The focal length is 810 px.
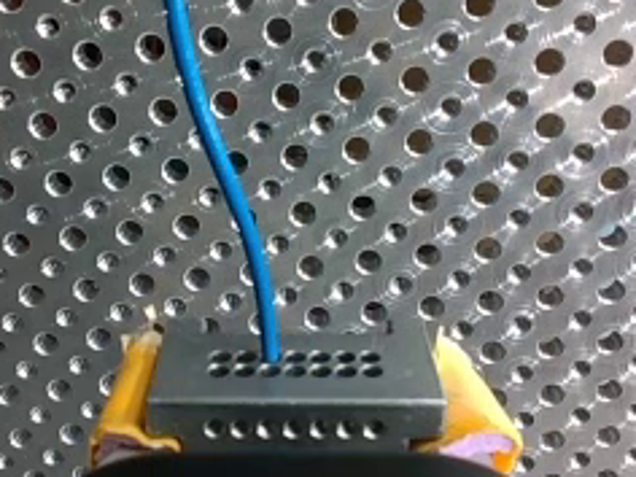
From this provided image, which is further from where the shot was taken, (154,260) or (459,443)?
(154,260)

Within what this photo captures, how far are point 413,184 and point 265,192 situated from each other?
49mm

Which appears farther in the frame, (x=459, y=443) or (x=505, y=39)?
(x=505, y=39)

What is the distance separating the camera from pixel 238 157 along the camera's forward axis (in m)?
0.27

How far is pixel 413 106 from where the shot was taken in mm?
257

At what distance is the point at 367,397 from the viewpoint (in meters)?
0.11

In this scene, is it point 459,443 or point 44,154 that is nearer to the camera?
point 459,443

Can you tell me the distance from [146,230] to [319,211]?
0.06m

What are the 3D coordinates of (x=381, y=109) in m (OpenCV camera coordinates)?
(0.020, -0.041, 0.260)

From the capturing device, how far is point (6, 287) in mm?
284

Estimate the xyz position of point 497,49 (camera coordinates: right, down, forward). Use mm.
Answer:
(54, -57, 250)

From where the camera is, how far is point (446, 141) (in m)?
0.26

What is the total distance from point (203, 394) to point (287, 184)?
16.5 cm

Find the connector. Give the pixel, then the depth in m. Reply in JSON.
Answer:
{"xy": [295, 378], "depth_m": 0.110}

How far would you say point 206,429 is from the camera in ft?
0.36

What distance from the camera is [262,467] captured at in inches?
3.32

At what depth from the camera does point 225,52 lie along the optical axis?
251 mm

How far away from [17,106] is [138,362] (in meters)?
0.17
